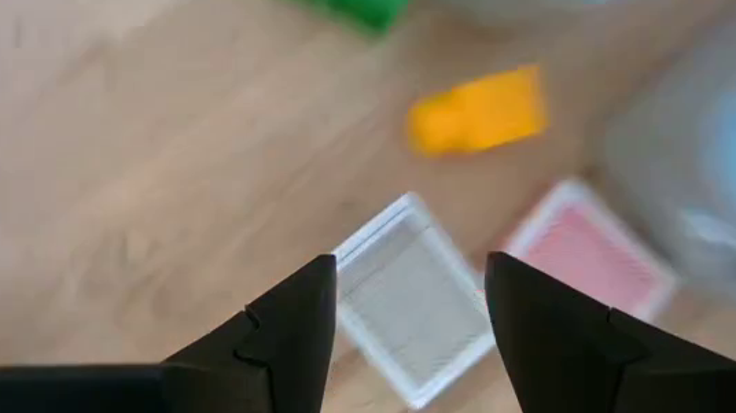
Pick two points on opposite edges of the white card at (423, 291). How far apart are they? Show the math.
Real size: about 6.7 cm
Opposite edges: (357, 345), (464, 259)
Apparent size = sqrt((464 - 357)^2 + (345 - 259)^2) = 137 px
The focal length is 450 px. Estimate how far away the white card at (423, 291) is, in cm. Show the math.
Distance = focal length * real size / apparent size = 450 * 6.7 / 137 = 22.0 cm
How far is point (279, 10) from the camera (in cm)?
21.3
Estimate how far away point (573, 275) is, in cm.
23.4
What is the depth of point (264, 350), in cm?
6.2
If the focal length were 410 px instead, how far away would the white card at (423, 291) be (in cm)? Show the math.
Distance = focal length * real size / apparent size = 410 * 6.7 / 137 = 20.1 cm
